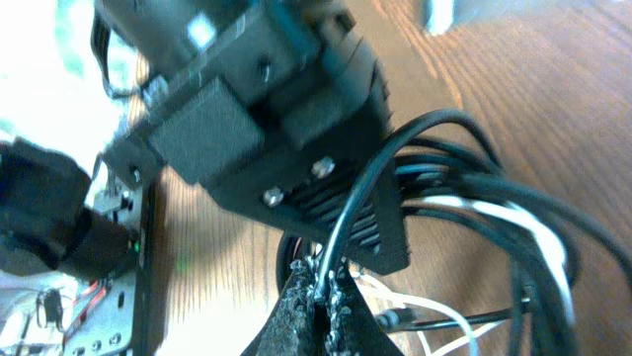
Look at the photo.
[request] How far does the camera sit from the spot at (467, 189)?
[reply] 11.5 cm
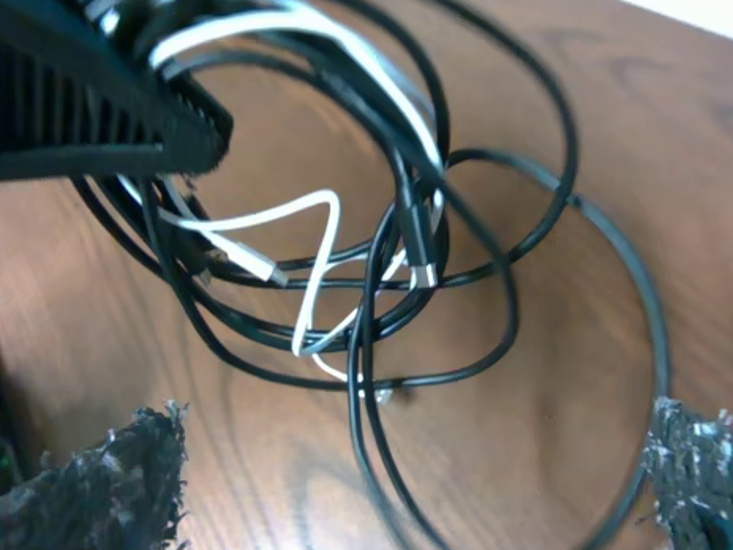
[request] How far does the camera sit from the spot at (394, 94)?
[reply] 13.2 cm
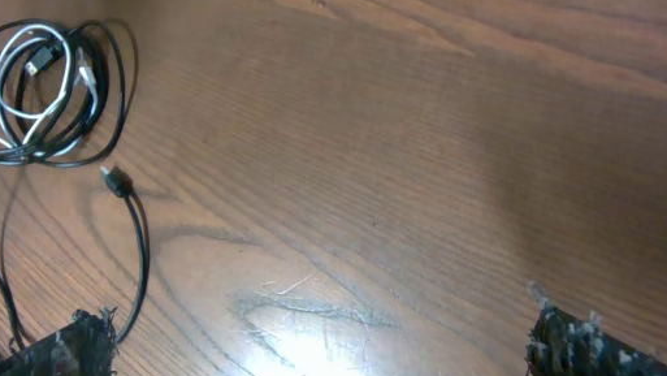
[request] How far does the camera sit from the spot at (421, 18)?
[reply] 30.5 cm
